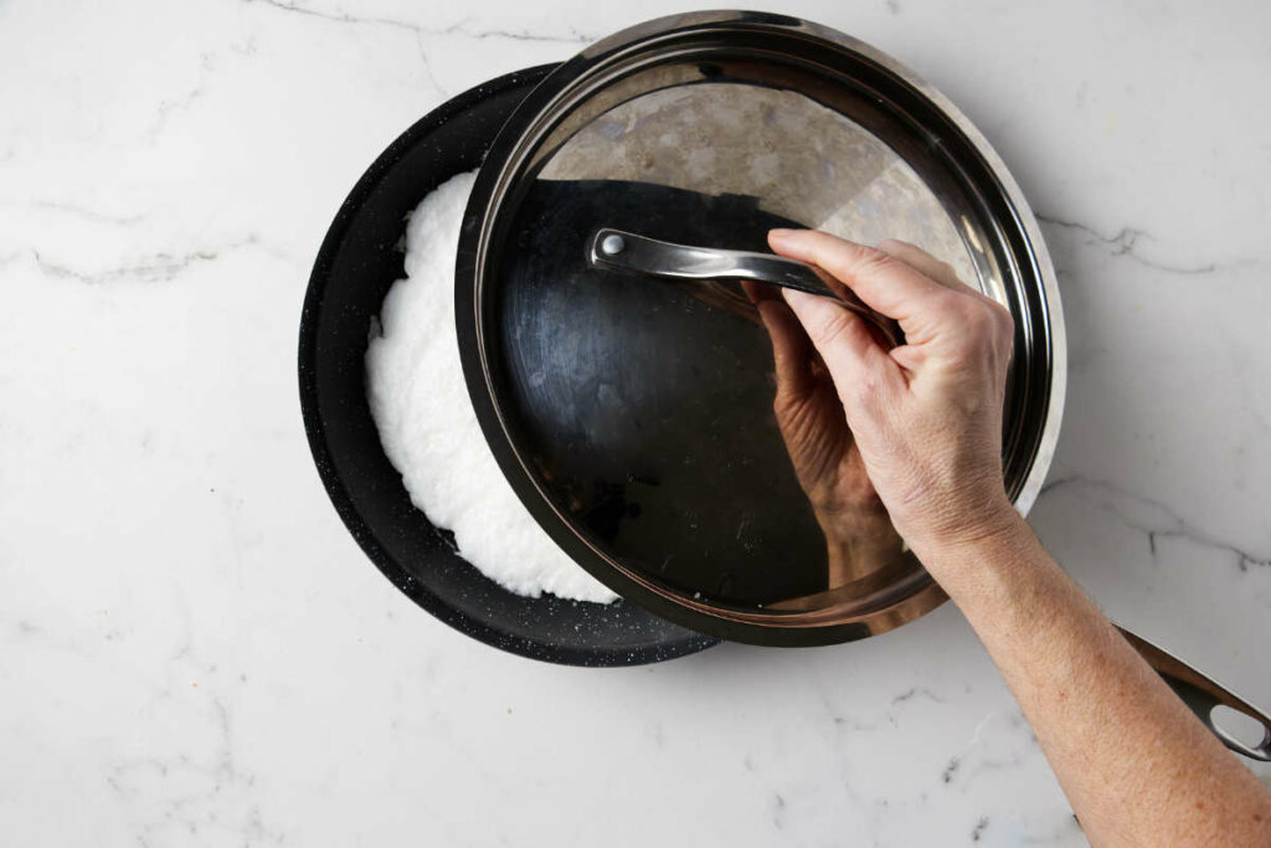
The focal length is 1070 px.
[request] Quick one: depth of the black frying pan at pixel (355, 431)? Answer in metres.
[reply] Roughly 0.557 metres from the viewpoint.
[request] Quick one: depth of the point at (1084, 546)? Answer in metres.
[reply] Roughly 0.610 metres from the viewpoint.
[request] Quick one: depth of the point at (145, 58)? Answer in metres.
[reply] Roughly 0.598 metres from the viewpoint.
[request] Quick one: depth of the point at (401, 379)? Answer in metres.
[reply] Roughly 0.556 metres from the viewpoint.
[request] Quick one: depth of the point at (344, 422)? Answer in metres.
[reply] Roughly 0.551 metres from the viewpoint.
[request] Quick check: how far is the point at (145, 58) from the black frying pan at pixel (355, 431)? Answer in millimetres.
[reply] That's roughly 248 millimetres.
